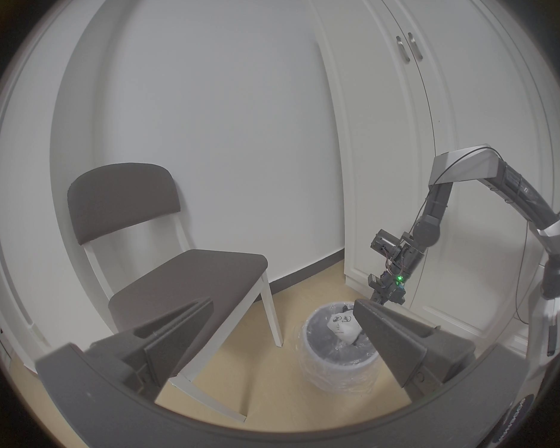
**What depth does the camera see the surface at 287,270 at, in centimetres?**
Maybe 90.1 cm.

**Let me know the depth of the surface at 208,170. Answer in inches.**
Its depth is about 23.9 in.

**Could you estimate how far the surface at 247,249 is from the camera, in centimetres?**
The surface at 247,249 sits about 76.3 cm away.

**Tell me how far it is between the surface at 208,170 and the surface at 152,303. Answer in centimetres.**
I get 53.3 cm.

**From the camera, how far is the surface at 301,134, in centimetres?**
76.1 cm.

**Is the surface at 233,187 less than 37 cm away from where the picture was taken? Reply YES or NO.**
NO

